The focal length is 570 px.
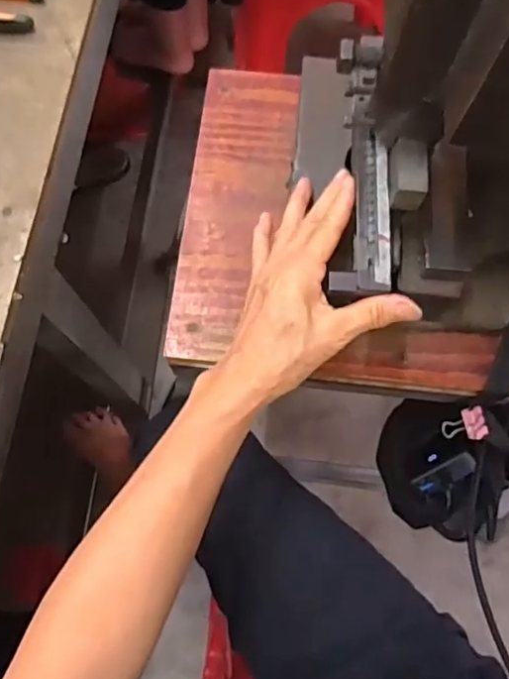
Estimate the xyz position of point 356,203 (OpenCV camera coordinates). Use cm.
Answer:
(6.8, -9.2, 37.6)

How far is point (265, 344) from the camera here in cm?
35.9

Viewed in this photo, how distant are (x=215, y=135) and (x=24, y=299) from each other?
0.234 metres

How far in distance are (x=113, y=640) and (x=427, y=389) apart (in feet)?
0.995

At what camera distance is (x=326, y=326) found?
1.180ft

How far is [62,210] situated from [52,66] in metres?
0.131

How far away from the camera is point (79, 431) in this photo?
36.26 inches

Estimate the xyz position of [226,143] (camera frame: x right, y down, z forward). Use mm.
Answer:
(-27, -189, 535)

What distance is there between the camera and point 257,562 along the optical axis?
0.533 m

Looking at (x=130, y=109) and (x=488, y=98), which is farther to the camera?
(x=130, y=109)

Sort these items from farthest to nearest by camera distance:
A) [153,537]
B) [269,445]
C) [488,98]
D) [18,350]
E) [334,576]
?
[269,445] → [334,576] → [18,350] → [153,537] → [488,98]

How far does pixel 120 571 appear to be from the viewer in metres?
0.325

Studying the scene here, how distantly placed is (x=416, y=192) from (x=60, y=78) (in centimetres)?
34.8

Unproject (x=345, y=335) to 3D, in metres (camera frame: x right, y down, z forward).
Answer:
(0.058, -0.003, 0.361)

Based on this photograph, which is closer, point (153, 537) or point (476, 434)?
point (153, 537)

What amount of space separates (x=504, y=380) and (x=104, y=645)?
0.347 metres

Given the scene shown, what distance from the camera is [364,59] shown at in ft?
1.057

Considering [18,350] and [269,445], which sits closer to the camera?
[18,350]

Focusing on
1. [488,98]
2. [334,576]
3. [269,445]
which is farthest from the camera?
[269,445]

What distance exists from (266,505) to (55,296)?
0.276 meters

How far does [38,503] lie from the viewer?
1.910 feet

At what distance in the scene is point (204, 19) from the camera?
1117 millimetres

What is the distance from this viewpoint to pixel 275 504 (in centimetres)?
51.8
